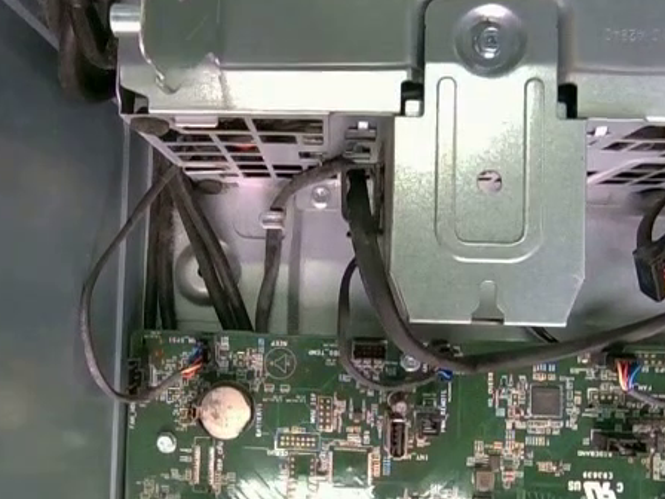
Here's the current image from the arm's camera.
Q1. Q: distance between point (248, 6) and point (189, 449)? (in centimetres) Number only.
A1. 16.2

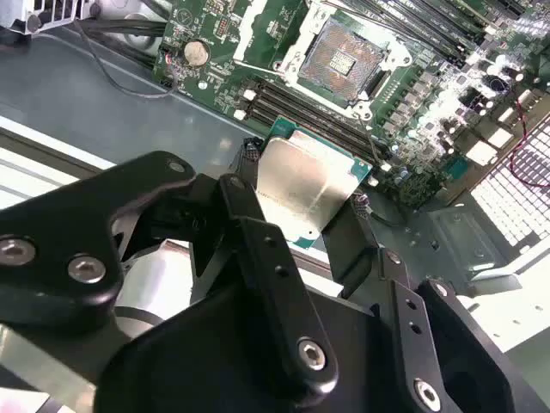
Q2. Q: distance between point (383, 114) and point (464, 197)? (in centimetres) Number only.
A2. 11.2

